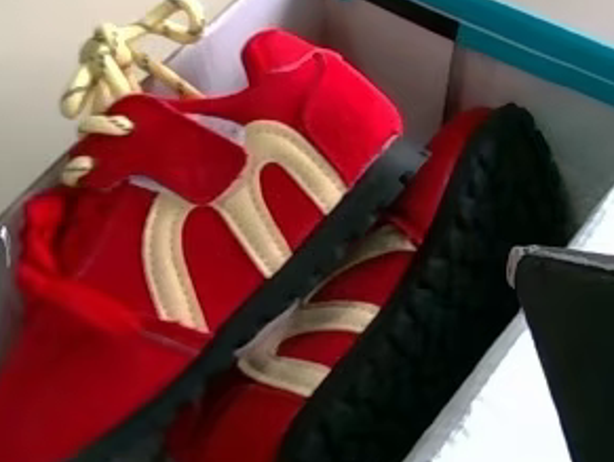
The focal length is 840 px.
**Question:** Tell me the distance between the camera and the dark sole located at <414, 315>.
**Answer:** 23.8 centimeters.

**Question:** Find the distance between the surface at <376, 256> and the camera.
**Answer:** 25.4 centimeters.

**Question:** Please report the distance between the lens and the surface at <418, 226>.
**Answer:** 25.3 centimeters.

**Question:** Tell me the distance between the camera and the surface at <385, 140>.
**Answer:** 24.1 centimeters.

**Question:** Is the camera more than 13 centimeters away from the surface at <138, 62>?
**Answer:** Yes.

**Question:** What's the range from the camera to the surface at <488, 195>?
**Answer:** 25.4 centimeters.

